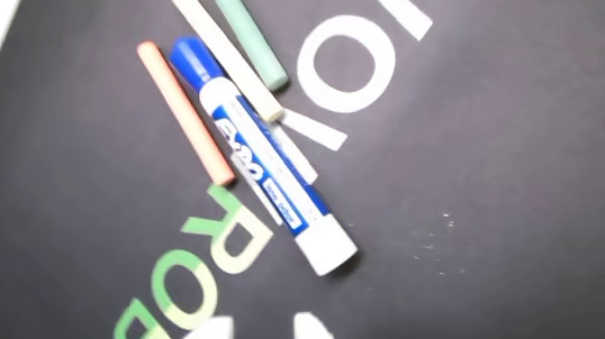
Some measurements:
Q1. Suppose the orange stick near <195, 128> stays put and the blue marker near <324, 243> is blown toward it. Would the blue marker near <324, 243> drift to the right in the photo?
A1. No

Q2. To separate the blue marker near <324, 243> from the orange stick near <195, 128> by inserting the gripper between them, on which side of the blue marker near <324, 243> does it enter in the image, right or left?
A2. Left

